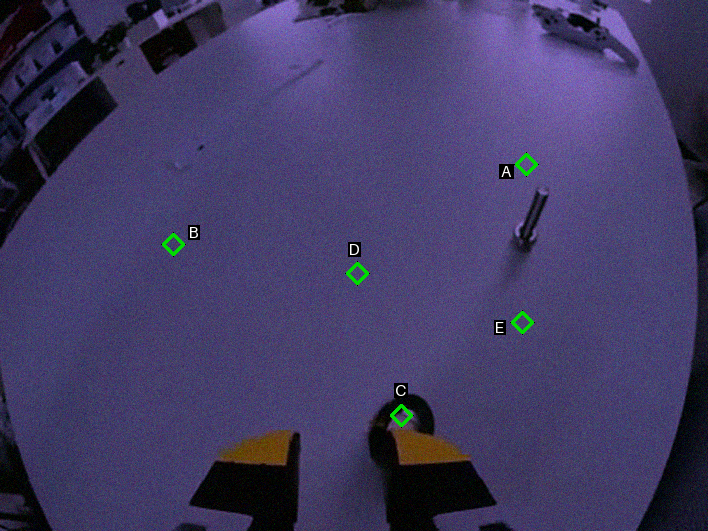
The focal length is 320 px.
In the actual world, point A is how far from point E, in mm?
About 166 mm.
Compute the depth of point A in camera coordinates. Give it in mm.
About 276 mm.
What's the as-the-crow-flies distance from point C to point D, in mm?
About 109 mm.
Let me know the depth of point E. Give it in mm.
About 202 mm.
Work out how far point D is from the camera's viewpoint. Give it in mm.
About 243 mm.
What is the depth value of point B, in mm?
About 296 mm.
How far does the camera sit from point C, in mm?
About 178 mm.
